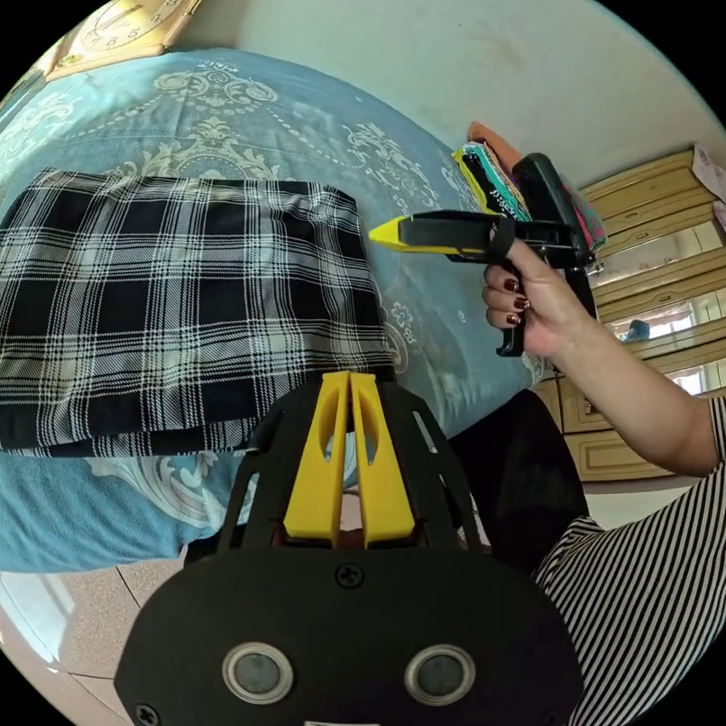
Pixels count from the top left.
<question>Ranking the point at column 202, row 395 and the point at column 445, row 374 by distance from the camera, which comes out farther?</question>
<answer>the point at column 445, row 374</answer>
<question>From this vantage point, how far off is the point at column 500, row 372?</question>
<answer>55.7 centimetres</answer>
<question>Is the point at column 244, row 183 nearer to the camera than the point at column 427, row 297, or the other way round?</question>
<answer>the point at column 244, row 183</answer>
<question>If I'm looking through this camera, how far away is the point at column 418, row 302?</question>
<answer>42.2 centimetres</answer>
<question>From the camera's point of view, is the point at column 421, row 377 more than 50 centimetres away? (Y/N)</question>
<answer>N</answer>
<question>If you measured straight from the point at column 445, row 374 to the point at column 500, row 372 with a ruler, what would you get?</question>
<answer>23.2 centimetres</answer>
